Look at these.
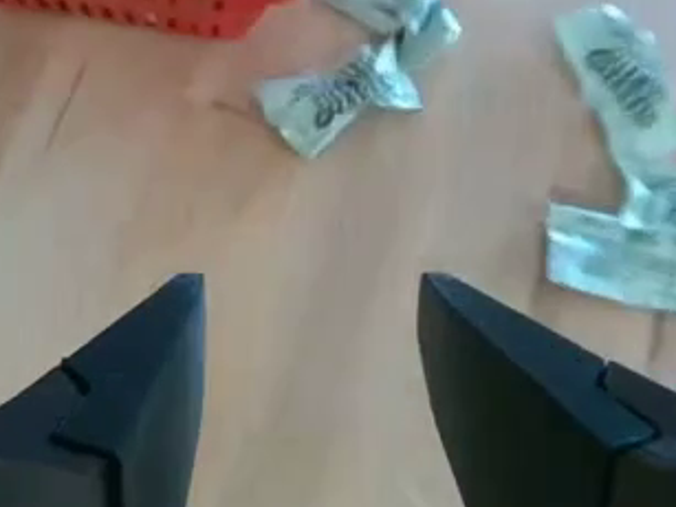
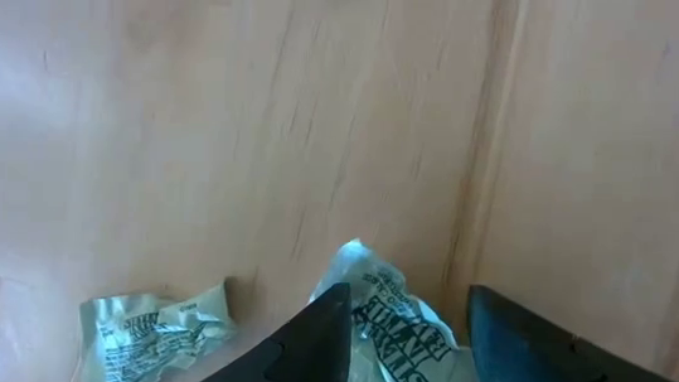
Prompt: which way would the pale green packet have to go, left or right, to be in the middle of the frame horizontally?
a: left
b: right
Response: b: right

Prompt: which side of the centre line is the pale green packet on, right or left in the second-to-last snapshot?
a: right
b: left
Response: a: right

